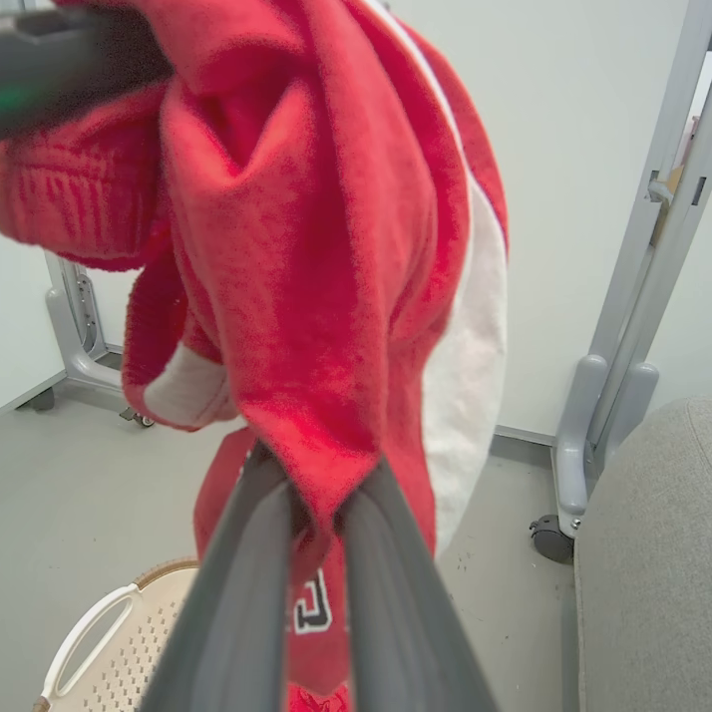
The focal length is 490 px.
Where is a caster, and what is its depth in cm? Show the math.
Position in the image: (554, 543)
Opposite edges: (538, 519), (566, 562)
Size in the image = √((566 - 538)² + (562 - 519)²) = 51 px
True size ≈ 6.7 cm
Distance from the camera = focal length · true size / size in the image = 490 · 6.7 / 51 = 64.4 cm
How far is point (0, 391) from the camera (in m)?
0.863
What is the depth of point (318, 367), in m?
0.079
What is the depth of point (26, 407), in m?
1.029
